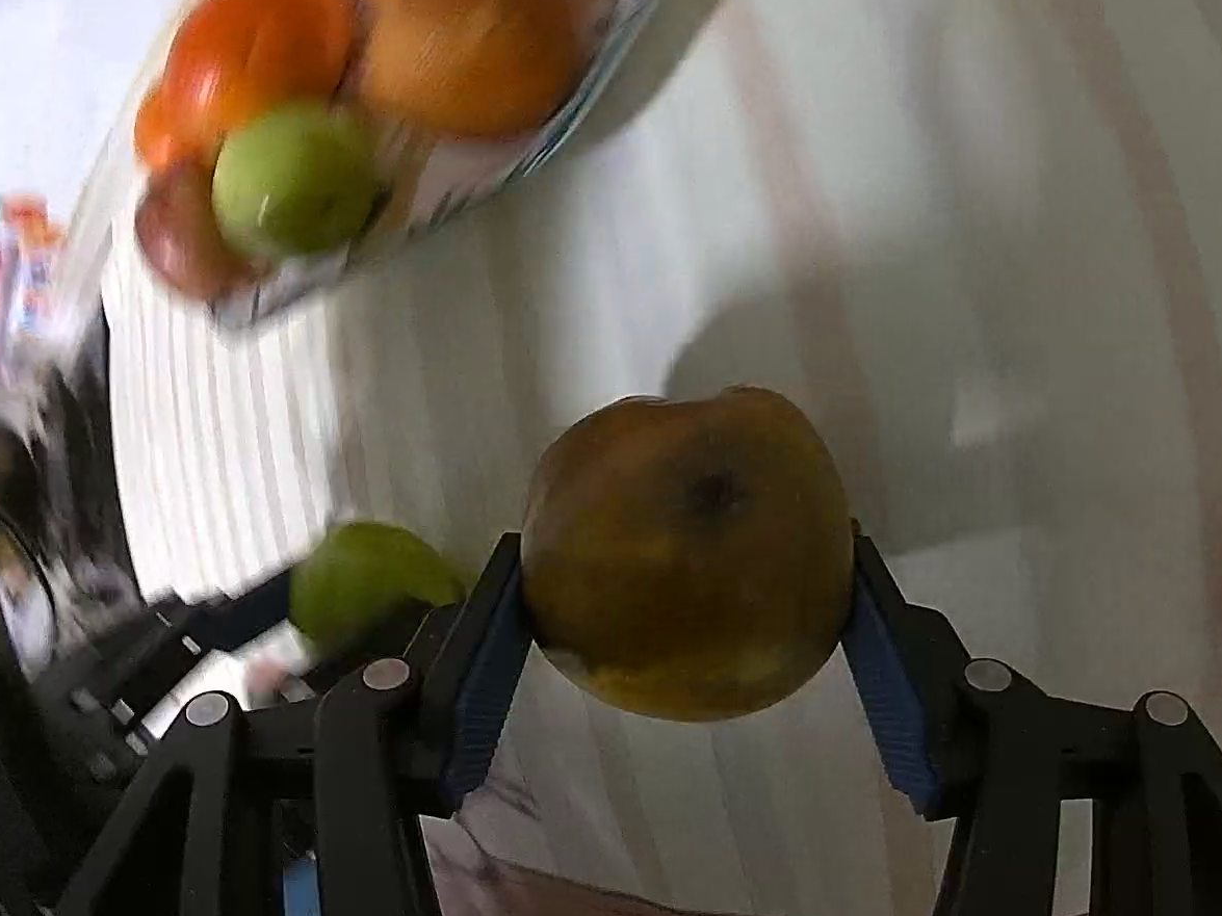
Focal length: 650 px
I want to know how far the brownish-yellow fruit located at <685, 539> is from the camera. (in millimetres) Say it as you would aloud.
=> Eighty-five millimetres.
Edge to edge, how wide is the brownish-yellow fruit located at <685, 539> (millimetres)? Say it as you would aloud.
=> Fifty-one millimetres.
